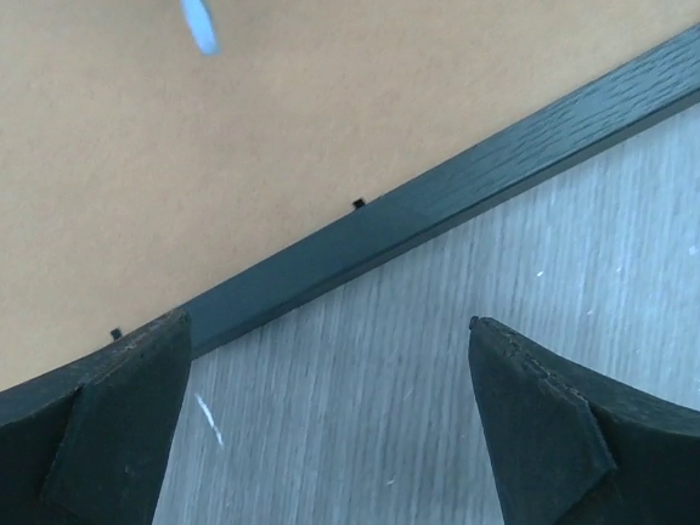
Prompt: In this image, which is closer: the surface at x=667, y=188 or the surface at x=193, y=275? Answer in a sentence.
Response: It looks like the surface at x=667, y=188 is nearer.

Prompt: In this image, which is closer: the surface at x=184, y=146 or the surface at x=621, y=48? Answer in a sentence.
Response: It looks like the surface at x=621, y=48 is nearer.

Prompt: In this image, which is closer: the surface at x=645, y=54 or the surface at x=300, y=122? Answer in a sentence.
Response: It looks like the surface at x=645, y=54 is nearer.

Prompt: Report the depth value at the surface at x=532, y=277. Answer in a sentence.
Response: It's 0.190 m away.

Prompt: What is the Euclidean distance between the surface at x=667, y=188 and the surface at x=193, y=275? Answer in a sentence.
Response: It's about 0.175 m.

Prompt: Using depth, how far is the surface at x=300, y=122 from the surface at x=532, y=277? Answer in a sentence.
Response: I get 0.103 m.

